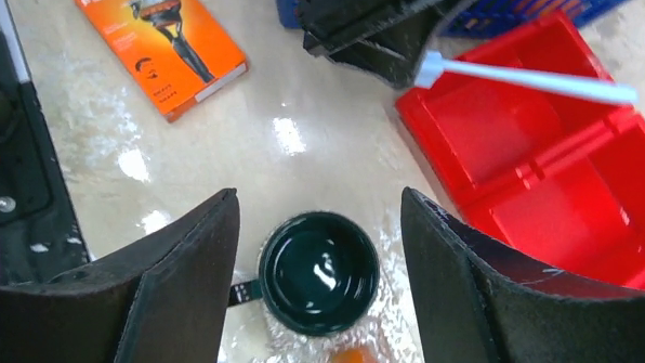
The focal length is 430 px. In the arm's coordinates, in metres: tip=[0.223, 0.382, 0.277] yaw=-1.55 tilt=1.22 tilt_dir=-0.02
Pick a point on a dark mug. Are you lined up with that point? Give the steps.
Dark mug: at (318, 272)
Going straight down, the gripper lands at: (293, 259)
Gap right in the image ~ 0.023 m
Gap up in the image ~ -0.011 m
Image right, in the arm's axes = (cos(yaw), sin(yaw)) = (cos(-1.55), sin(-1.55)) = (0.021, -1.000)
Image up, in the arm's axes = (-sin(yaw), cos(yaw)) = (1.000, 0.021)
Move = gap right * image right + gap up * image up = 0.023 * (0.021, -1.000) + (-0.011) * (1.000, 0.021) = (-0.011, -0.023) m
Goal = tip + move = (0.223, 0.382) + (-0.011, -0.023) = (0.212, 0.359) m
Distance to move = sqrt((-0.011)**2 + (-0.023)**2) = 0.025 m
Lined up (within 0.02 m)? 0.025 >= 0.02, so no
